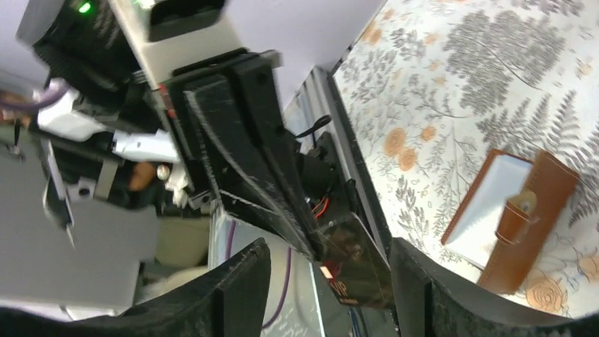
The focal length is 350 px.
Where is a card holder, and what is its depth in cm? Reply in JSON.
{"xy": [520, 190], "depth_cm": 24.7}
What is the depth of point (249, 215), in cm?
24.2
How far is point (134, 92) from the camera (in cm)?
27.9
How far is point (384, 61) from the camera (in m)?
0.526
